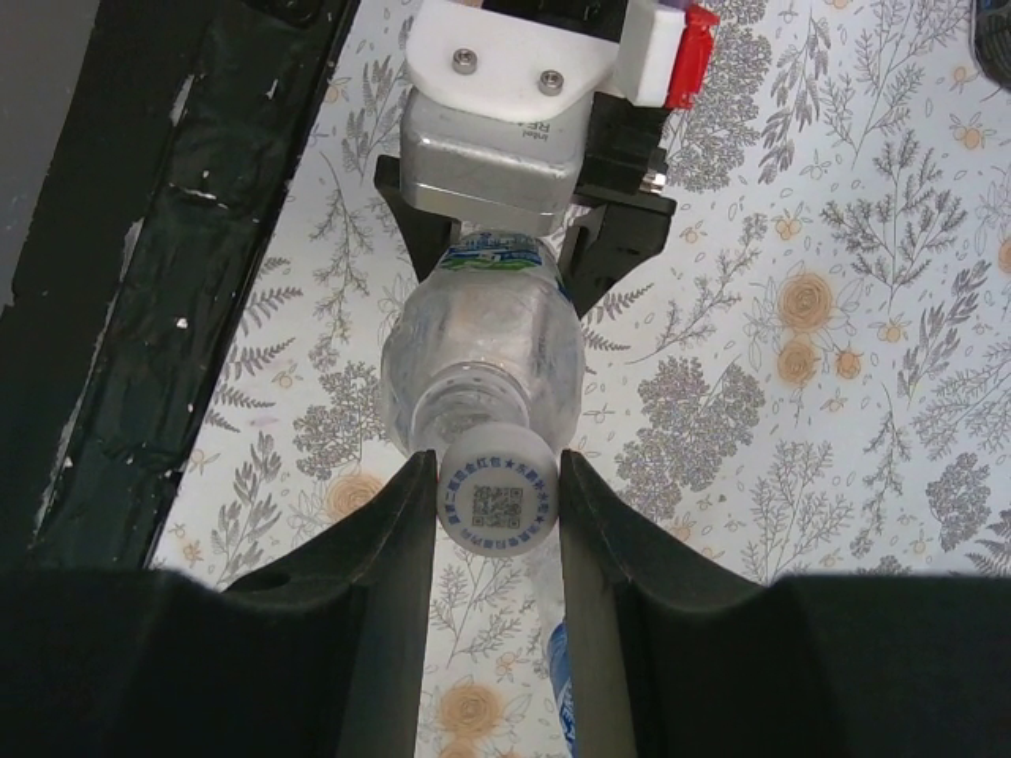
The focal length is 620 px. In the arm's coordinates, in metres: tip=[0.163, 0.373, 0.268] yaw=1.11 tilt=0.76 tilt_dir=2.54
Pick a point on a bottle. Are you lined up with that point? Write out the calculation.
Bottle: at (482, 351)
Where the gripper would land if it went straight down: (500, 465)
Error right in the picture ~ -0.002 m
Error up in the picture ~ 0.026 m
Picture right, in the arm's axes = (cos(yaw), sin(yaw)) = (cos(1.11), sin(1.11)) = (0.445, 0.896)
Picture up, in the arm's axes = (-sin(yaw), cos(yaw)) = (-0.896, 0.445)
Move = error right * picture right + error up * picture up = -0.002 * (0.445, 0.896) + 0.026 * (-0.896, 0.445) = (-0.024, 0.010) m
New position = tip + move = (0.163, 0.373) + (-0.024, 0.010) = (0.139, 0.383) m
Length of the move = sqrt((-0.024)**2 + 0.010**2) = 0.026 m
Lined up (within 0.02 m)? 0.026 >= 0.02, so no
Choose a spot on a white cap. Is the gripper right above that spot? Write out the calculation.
White cap: at (496, 504)
Where the gripper would land if it went straight down: (500, 465)
Error right in the picture ~ -0.002 m
Error up in the picture ~ -0.004 m
Picture right, in the arm's axes = (cos(yaw), sin(yaw)) = (cos(1.11), sin(1.11)) = (0.445, 0.896)
Picture up, in the arm's axes = (-sin(yaw), cos(yaw)) = (-0.896, 0.445)
Move = error right * picture right + error up * picture up = -0.002 * (0.445, 0.896) + (-0.004) * (-0.896, 0.445) = (0.003, -0.004) m
New position = tip + move = (0.163, 0.373) + (0.003, -0.004) = (0.166, 0.369) m
Length of the move = sqrt(0.003**2 + (-0.004)**2) = 0.005 m
Lined up (within 0.02 m)? 0.005 < 0.02, so yes
